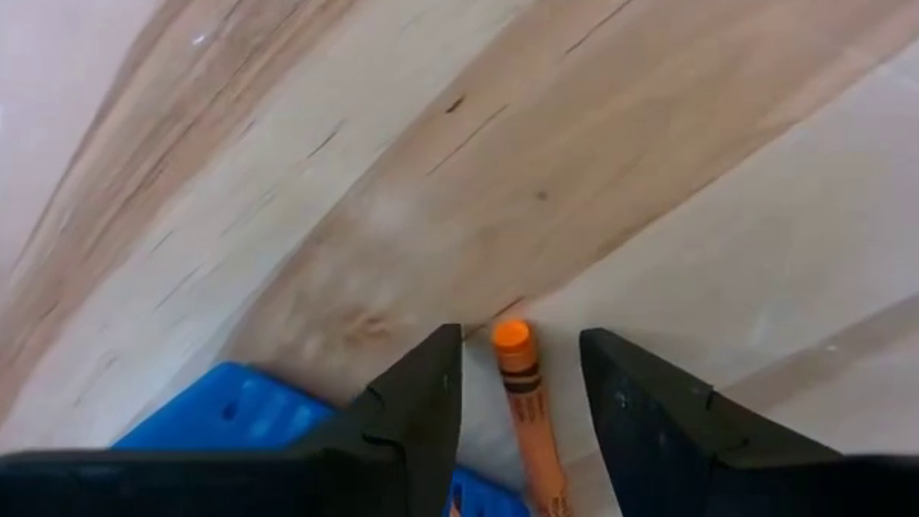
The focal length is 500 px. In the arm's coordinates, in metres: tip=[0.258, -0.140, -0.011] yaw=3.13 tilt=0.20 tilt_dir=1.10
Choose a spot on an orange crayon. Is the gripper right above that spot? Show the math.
Orange crayon: at (527, 418)
Going straight down, the gripper lands at: (527, 347)
Error right in the picture ~ 0.000 m
Error up in the picture ~ -0.015 m
Picture right, in the arm's axes = (cos(yaw), sin(yaw)) = (cos(3.13), sin(3.13)) = (-1.000, 0.012)
Picture up, in the arm's axes = (-sin(yaw), cos(yaw)) = (-0.012, -1.000)
Move = error right * picture right + error up * picture up = 0.000 * (-1.000, 0.012) + (-0.015) * (-0.012, -1.000) = (0.000, 0.015) m
Target = tip + move = (0.258, -0.140) + (0.000, 0.015) = (0.258, -0.125) m
Distance to move = sqrt(0.000**2 + 0.015**2) = 0.015 m
Lined up (within 0.02 m)? 0.015 < 0.02, so yes
